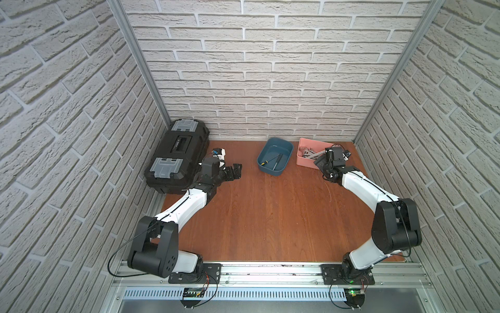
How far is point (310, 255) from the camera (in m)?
0.808
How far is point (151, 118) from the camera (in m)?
0.985
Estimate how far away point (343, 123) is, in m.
1.166
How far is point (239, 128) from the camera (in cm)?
120.3
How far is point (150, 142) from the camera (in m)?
0.973
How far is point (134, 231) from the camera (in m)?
0.859
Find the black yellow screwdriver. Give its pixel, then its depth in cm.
(265, 162), 110.5 cm
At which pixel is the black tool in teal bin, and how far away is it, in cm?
(277, 156), 114.3 cm
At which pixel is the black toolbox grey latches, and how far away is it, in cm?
(173, 167), 86.6 cm
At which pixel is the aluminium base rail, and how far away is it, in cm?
(259, 277), 76.5 cm
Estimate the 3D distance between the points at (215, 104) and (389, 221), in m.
0.946
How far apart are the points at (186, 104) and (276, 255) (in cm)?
90.7
